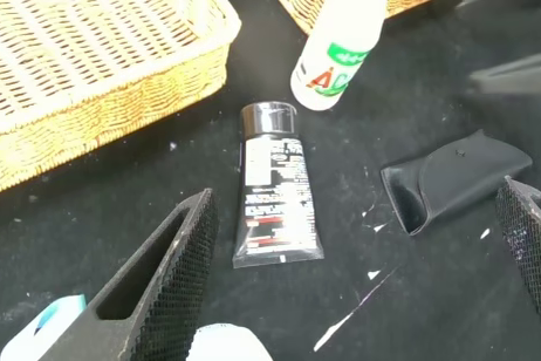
<question>In the real world, how wide is the black pouch at (436, 183)?</question>
<answer>around 6.4cm</answer>
